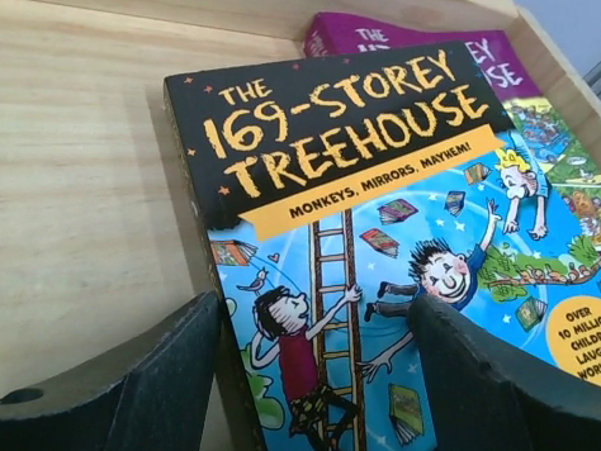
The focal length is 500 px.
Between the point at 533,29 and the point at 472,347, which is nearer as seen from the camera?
the point at 472,347

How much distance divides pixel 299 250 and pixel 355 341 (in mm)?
32

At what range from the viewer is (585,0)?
1.853ft

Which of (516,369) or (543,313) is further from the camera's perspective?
(543,313)

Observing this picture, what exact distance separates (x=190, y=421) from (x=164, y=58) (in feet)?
0.509

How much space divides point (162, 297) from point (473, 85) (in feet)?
0.469

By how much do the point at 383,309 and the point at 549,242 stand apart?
0.069 m

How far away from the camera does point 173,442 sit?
0.331 feet

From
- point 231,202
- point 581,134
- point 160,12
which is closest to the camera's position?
point 231,202

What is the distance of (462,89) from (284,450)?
0.485ft

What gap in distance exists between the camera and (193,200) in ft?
0.539

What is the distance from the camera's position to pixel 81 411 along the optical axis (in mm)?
64

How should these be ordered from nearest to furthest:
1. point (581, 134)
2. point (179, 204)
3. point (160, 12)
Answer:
1. point (179, 204)
2. point (160, 12)
3. point (581, 134)

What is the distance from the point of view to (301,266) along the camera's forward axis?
14.8 cm

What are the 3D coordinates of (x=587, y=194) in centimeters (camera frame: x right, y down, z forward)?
(14.4, -1.6, 23.9)

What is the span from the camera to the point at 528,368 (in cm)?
8.5

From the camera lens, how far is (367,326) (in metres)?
0.143

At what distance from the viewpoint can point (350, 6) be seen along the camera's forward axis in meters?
0.245

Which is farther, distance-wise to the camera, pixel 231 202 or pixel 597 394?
pixel 231 202

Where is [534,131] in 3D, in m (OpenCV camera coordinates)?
(0.124, -0.050, 0.256)

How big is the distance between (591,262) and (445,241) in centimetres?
5.6

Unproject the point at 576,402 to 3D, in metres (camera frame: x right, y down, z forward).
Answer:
(0.037, 0.024, 0.064)

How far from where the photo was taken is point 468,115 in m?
0.188
